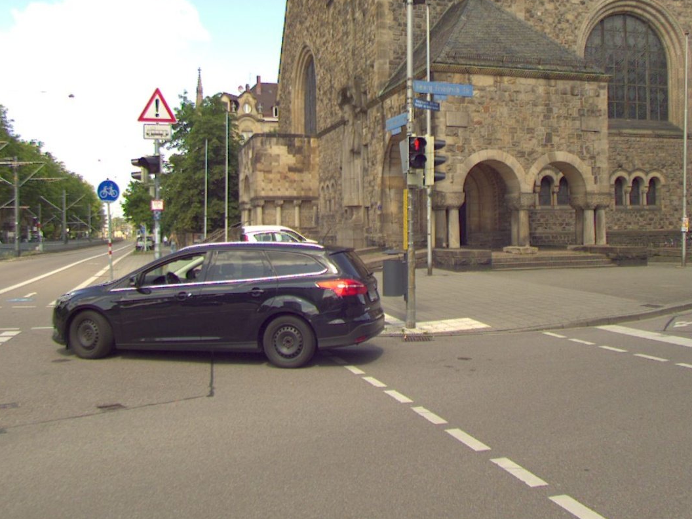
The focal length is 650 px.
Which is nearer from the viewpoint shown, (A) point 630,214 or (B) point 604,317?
(B) point 604,317

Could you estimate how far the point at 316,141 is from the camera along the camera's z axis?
3668cm

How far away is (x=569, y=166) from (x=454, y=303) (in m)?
12.5

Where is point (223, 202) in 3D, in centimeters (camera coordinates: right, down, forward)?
(-922, -411, 4851)

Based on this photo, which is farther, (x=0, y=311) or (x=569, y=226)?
(x=569, y=226)

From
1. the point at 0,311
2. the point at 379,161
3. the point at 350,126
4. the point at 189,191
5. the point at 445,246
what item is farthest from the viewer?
the point at 189,191

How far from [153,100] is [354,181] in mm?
16529

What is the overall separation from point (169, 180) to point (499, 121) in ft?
109

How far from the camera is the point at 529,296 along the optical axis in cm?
1406

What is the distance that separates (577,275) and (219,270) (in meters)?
13.3

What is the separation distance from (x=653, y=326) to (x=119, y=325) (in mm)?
8381

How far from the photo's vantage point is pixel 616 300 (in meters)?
13.3

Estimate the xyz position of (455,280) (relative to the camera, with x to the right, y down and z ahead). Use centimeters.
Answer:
(292, 53, 1753)

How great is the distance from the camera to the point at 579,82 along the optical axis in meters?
23.3

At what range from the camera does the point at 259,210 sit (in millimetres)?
36035

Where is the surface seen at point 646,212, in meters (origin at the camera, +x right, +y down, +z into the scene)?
(15.11, -2.30, 32.90)

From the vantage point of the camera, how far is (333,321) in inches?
303

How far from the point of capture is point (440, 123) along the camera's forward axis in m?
21.8

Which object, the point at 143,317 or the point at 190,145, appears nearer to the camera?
the point at 143,317

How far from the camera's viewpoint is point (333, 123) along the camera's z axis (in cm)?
3309

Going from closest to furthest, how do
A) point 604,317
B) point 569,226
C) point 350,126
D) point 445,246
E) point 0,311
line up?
1. point 604,317
2. point 0,311
3. point 445,246
4. point 350,126
5. point 569,226

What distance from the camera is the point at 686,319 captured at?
37.6ft

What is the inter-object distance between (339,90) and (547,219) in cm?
1163
